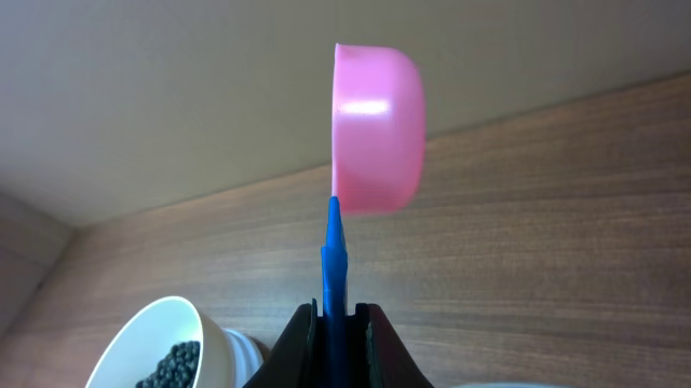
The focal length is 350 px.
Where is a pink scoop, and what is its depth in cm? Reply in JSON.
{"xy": [378, 114], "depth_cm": 13.1}
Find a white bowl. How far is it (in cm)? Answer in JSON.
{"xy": [168, 322], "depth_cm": 38.5}
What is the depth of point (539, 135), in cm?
36.6
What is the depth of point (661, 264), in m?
0.254
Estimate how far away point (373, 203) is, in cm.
14.4
